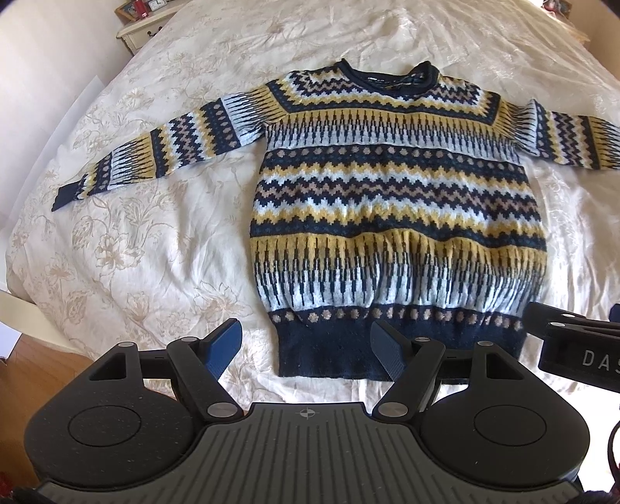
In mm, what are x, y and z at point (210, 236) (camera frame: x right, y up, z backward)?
(-120, 28, -340)

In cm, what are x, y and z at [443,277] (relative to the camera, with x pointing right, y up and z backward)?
(14.6, -1.9, -28.8)

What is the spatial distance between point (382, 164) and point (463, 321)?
219mm

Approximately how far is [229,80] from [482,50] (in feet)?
1.92

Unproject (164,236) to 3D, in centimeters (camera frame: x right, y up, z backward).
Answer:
(-18.9, 3.1, -34.8)

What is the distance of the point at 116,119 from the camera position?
462 millimetres

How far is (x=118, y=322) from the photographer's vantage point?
333mm

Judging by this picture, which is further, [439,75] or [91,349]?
[439,75]

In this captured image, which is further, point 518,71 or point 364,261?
point 518,71

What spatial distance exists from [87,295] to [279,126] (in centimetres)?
39.2

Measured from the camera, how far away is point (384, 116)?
0.39 m

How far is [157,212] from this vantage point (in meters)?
0.36

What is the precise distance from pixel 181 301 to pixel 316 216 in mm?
201

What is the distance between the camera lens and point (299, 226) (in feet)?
1.06

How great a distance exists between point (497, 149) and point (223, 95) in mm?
474

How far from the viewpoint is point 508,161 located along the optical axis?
0.33 metres

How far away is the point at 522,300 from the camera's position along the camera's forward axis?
282mm

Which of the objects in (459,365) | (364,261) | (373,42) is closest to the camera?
(459,365)

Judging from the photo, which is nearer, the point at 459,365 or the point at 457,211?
the point at 459,365

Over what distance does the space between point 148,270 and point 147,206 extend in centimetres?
9.4

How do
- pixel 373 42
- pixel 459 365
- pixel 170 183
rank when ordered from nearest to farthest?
pixel 459 365
pixel 170 183
pixel 373 42

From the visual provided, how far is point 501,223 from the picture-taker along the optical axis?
0.30m

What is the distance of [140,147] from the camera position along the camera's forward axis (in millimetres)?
415
